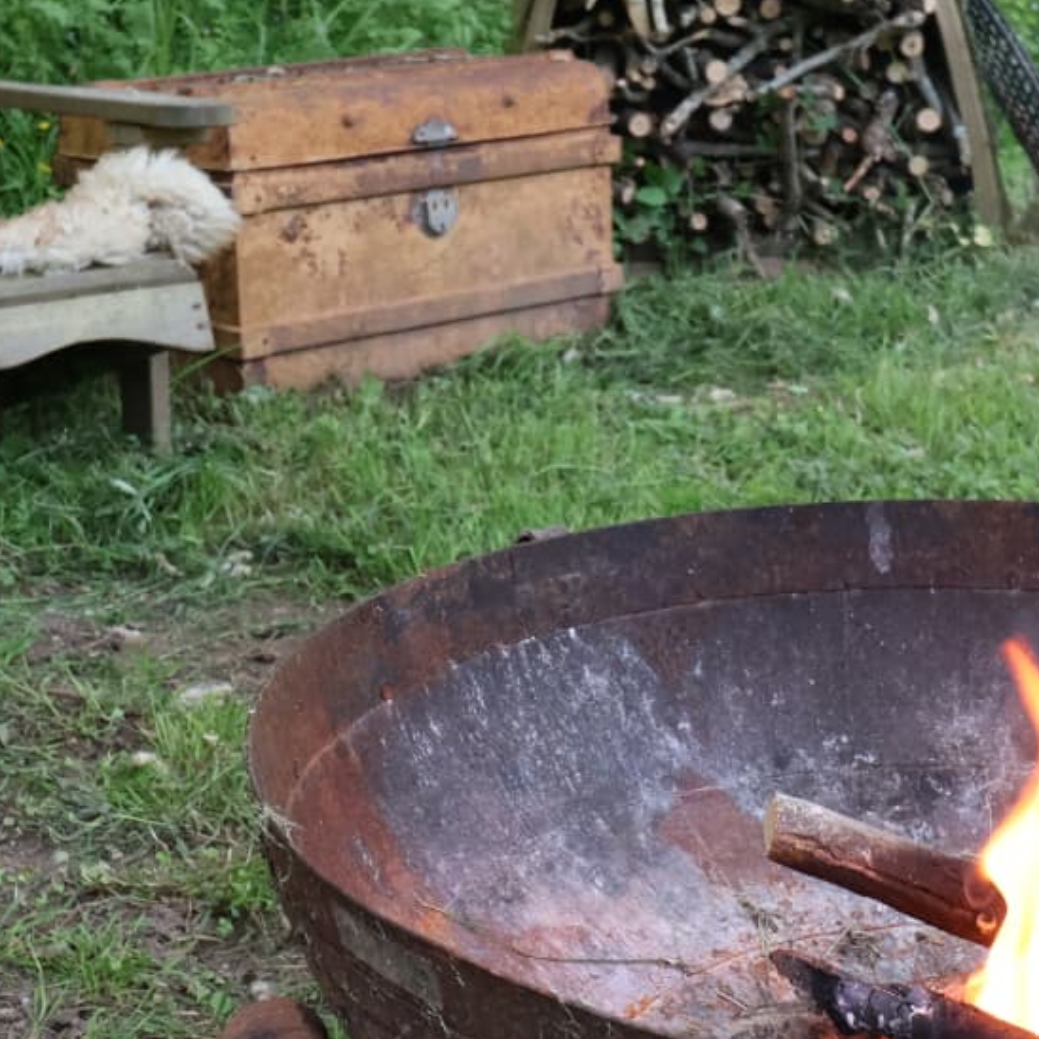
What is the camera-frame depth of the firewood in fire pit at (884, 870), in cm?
143.8
